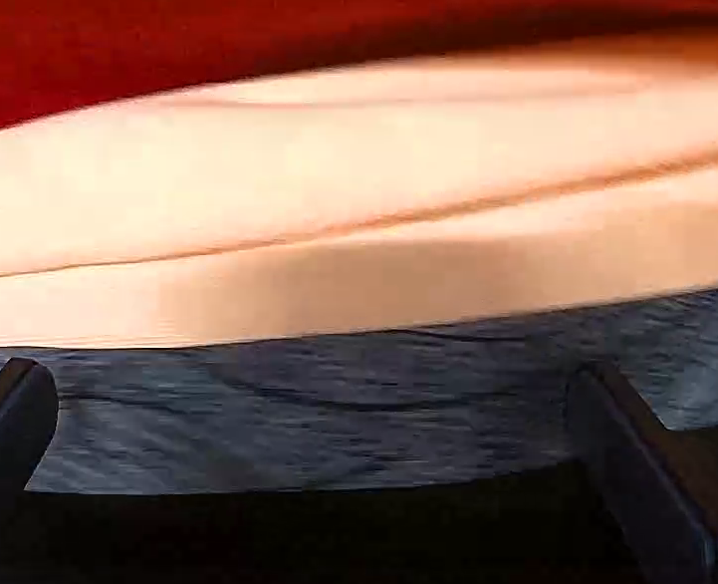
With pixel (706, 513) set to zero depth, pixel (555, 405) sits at 84 mm.
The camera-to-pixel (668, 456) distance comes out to 82 mm.
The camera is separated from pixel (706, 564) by 65 mm.
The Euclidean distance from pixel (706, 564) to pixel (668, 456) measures 20 mm.
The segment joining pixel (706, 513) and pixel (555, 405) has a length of 84 mm.
